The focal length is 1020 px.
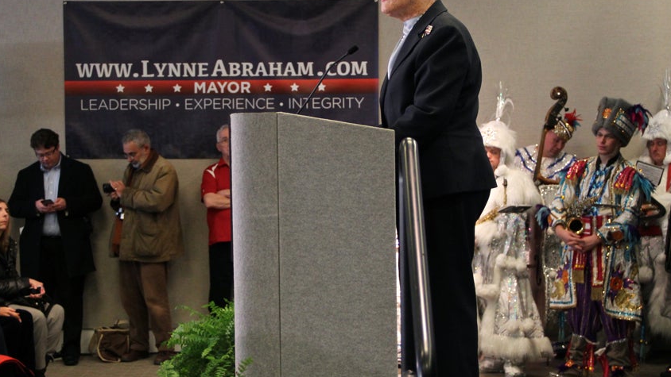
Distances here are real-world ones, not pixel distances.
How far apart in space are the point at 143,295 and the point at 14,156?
1.49 metres

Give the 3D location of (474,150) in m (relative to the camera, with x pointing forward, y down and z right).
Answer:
(3.08, -0.11, 0.42)

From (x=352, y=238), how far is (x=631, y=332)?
12.9ft

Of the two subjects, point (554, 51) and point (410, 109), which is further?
point (554, 51)

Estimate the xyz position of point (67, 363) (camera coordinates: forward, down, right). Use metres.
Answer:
(7.24, 1.25, -1.91)

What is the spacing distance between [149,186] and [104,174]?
1.94ft

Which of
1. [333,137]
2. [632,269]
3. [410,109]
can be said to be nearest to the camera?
[333,137]

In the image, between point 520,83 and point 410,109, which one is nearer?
point 410,109

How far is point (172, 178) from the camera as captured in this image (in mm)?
7317

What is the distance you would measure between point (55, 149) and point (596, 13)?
4.04 meters

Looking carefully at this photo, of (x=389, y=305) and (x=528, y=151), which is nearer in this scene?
(x=389, y=305)

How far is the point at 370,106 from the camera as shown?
7564 millimetres

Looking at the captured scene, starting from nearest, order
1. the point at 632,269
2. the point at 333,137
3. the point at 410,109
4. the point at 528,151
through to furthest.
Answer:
the point at 333,137
the point at 410,109
the point at 632,269
the point at 528,151

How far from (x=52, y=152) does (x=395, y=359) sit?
211 inches

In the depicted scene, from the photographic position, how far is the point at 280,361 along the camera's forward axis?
7.66ft

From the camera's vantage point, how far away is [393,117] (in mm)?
3162

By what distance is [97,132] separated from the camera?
7.66 m

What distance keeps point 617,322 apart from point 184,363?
3284 millimetres

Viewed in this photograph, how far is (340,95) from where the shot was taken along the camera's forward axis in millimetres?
7556

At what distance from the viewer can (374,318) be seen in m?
2.44

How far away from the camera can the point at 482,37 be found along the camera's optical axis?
7.49 m

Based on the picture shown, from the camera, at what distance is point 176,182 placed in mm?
7357

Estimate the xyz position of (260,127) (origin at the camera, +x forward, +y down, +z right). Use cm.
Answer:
(231, -14, -17)
